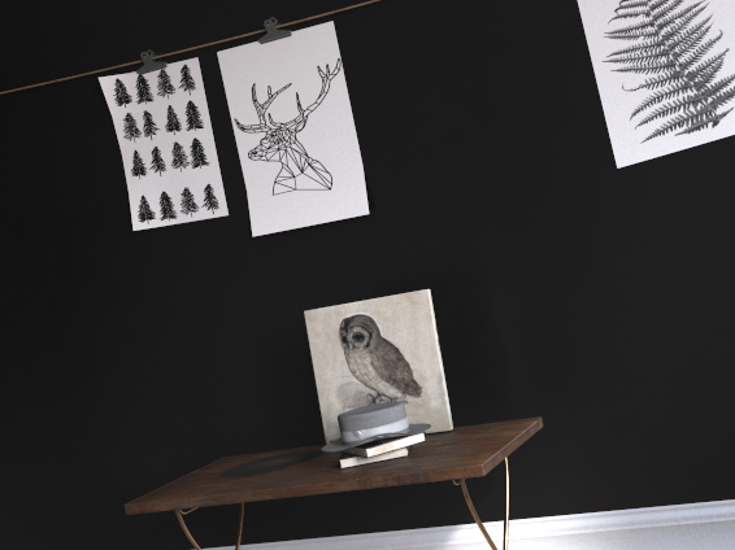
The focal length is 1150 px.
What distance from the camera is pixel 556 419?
3690mm

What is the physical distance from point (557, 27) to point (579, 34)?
73 millimetres

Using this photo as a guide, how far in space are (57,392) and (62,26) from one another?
137 centimetres

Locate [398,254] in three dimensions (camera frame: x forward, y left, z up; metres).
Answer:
(3.86, -0.10, 0.07)

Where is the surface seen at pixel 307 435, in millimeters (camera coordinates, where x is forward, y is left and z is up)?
(4088, 213, -570)

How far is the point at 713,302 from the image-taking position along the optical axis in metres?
3.44

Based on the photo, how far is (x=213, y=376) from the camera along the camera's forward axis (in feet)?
13.9

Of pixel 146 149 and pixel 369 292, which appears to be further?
pixel 146 149

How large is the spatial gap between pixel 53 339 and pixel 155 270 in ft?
1.81

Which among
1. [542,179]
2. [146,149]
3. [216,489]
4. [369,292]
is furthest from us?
[146,149]

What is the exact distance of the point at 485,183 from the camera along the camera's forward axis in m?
3.70

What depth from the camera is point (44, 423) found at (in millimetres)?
4573

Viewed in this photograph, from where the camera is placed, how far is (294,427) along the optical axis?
4104 millimetres

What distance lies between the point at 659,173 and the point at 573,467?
987 mm

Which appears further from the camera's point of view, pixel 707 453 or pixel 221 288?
pixel 221 288

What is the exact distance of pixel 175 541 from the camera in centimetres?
438

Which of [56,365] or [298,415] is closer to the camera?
[298,415]

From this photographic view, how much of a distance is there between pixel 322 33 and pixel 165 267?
1.04 meters

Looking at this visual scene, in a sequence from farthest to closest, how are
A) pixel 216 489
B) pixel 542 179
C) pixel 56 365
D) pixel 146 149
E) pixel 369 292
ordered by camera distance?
pixel 56 365, pixel 146 149, pixel 369 292, pixel 542 179, pixel 216 489

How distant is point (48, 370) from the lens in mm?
4534

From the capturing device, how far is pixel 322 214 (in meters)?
3.93

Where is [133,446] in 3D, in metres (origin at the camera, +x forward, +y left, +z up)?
(4.41, 0.88, -0.65)

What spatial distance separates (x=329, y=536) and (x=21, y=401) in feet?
4.55
